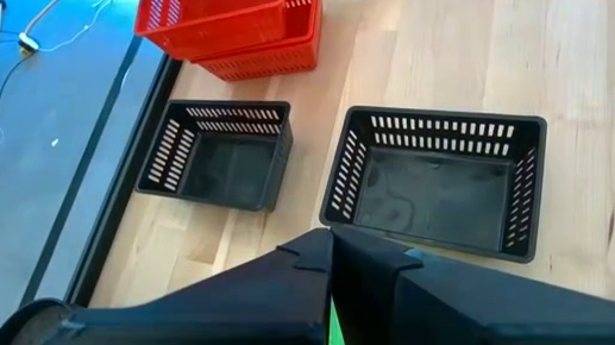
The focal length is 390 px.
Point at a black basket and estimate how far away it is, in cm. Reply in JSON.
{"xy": [435, 179], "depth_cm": 34.7}
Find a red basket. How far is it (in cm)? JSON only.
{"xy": [221, 18], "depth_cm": 36.5}
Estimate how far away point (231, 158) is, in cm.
45.2
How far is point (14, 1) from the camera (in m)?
2.953
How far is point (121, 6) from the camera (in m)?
2.408
